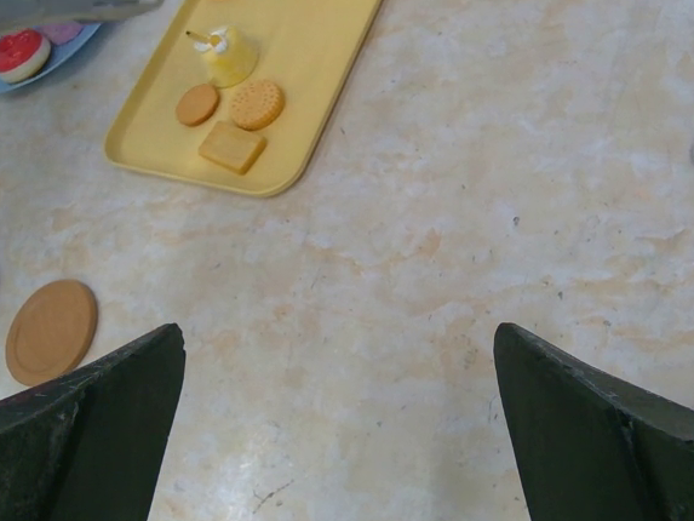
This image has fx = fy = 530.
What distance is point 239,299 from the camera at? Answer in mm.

approx. 386 mm

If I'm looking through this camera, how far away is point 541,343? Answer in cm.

approx. 12.3 cm

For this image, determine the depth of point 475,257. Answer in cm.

approx. 33.6 cm

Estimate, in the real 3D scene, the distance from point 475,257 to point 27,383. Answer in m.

approx. 0.364 m

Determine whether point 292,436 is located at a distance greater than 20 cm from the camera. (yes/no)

yes

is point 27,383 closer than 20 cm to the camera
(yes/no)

no

